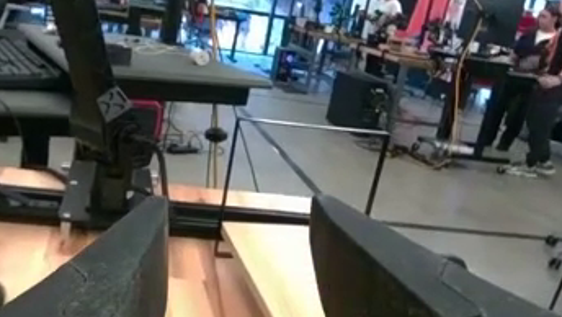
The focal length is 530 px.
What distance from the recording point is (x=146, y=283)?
77 mm

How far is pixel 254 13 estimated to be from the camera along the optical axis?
202.21 inches

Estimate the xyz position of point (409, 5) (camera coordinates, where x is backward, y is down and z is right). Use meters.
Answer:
(-4.998, -1.401, 1.145)

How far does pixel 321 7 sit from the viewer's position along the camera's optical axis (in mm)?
5259

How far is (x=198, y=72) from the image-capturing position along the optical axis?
114.9 cm

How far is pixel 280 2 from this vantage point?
5.212 m

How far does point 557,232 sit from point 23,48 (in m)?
3.361

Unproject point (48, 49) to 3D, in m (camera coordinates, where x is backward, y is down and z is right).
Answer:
(-1.072, -0.234, -0.503)

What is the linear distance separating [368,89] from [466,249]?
6.347ft

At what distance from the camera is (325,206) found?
102 mm

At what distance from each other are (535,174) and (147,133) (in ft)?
15.130

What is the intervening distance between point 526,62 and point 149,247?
15.124 feet

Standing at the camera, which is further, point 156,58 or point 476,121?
point 476,121

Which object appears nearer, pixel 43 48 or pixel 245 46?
pixel 43 48

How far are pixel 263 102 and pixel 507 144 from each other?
201.9 centimetres

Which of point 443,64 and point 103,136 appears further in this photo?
point 443,64

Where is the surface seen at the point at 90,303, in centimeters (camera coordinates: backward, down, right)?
(-6.1, 1.7, -2.3)

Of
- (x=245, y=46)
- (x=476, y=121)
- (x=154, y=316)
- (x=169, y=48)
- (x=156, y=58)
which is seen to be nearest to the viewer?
(x=154, y=316)

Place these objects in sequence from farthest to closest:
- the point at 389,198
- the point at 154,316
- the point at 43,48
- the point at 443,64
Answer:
the point at 443,64
the point at 389,198
the point at 43,48
the point at 154,316

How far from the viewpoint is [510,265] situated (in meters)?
2.989

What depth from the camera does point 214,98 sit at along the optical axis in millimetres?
1145

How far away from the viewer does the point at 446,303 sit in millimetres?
68

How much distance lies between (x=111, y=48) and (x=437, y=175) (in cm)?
349.0
